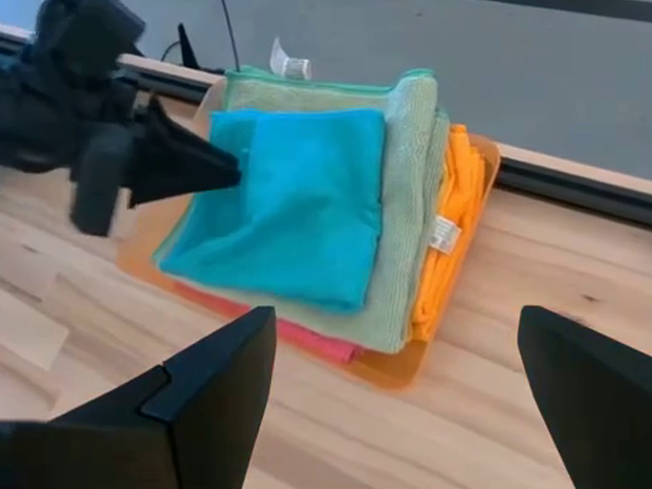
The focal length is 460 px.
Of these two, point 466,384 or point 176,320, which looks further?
point 176,320

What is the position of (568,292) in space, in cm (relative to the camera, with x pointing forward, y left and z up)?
(33.4, -18.4, -3.6)

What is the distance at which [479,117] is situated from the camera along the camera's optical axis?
4.169 ft

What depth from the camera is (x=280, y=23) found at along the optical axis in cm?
157.0

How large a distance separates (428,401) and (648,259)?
19.7cm

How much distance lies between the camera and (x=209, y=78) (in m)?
0.49

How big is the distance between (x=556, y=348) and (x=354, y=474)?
0.967ft

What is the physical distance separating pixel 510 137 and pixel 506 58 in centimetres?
25.7

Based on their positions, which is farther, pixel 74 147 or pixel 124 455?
pixel 74 147

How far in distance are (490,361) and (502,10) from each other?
1.36 meters

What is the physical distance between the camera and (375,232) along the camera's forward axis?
31.4 centimetres

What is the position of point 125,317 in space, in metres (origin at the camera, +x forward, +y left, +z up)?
(0.439, 0.183, -0.067)

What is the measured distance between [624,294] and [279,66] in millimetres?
326

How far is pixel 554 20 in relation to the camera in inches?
51.13

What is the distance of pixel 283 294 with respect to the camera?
32.8 cm

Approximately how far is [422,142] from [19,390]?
0.43m

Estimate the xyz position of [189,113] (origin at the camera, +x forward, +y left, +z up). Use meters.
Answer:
(0.498, 0.142, 0.138)

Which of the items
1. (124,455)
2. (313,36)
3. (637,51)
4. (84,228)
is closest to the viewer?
(124,455)

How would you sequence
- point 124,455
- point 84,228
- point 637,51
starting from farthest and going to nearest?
point 637,51 > point 84,228 > point 124,455

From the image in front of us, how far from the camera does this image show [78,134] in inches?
11.51

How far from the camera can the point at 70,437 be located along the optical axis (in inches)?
1.70

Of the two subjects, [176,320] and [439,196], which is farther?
[176,320]

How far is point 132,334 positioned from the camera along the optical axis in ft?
1.41
